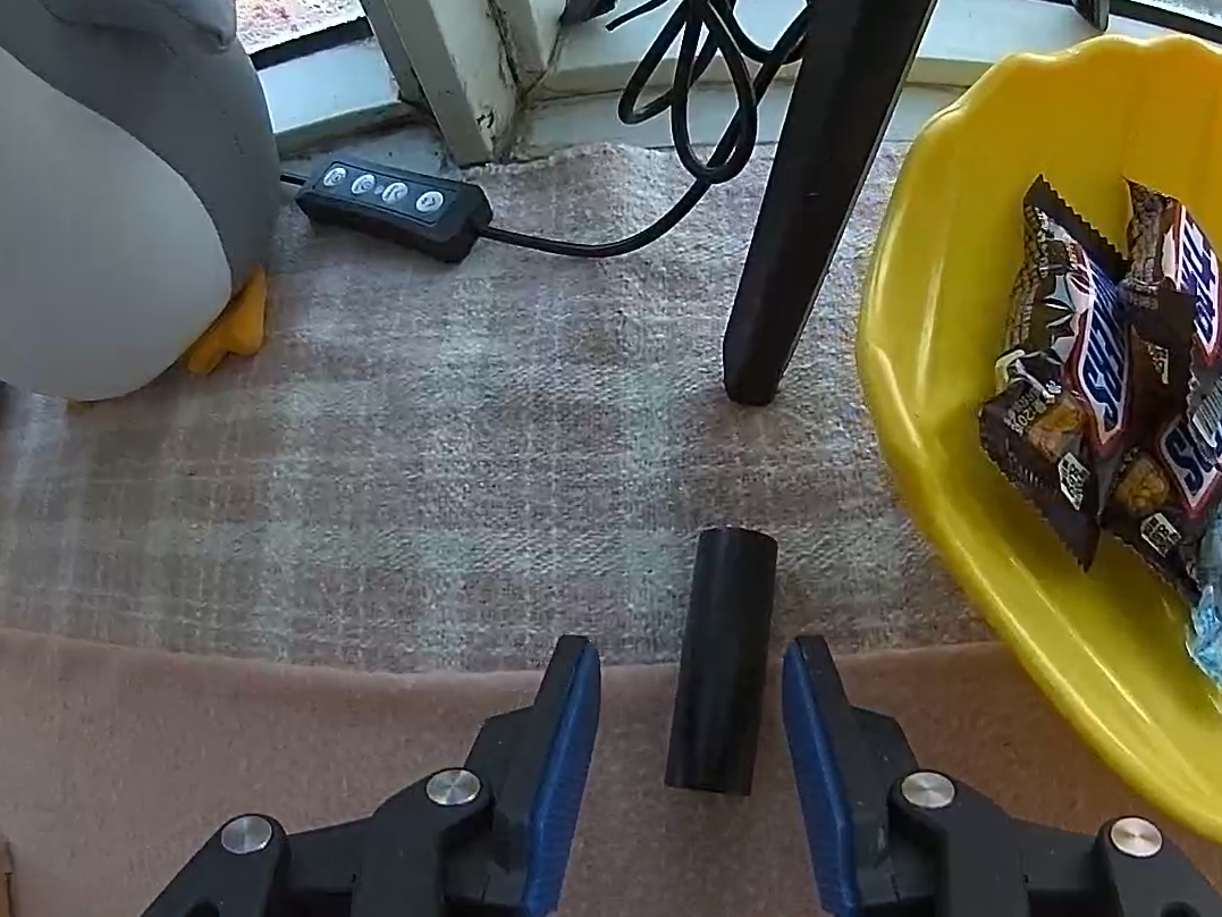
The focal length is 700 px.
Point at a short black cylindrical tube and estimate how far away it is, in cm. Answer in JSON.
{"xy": [726, 664], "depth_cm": 13.1}
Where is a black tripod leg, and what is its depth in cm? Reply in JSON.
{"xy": [834, 85], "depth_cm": 11.0}
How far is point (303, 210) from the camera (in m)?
0.186
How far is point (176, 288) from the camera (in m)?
0.151
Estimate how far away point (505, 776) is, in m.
0.083
